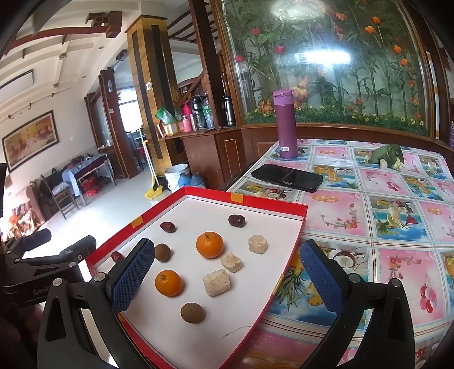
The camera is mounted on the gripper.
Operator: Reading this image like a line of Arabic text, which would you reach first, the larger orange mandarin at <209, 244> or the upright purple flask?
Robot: the upright purple flask
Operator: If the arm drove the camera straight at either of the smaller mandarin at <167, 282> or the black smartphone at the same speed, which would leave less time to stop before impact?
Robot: the smaller mandarin
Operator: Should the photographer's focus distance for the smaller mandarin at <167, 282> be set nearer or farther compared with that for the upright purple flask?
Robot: nearer
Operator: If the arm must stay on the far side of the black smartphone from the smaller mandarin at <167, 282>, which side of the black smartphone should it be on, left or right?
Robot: right
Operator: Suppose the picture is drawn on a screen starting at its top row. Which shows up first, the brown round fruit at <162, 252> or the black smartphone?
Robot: the black smartphone
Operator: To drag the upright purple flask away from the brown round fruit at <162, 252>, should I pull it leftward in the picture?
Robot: no
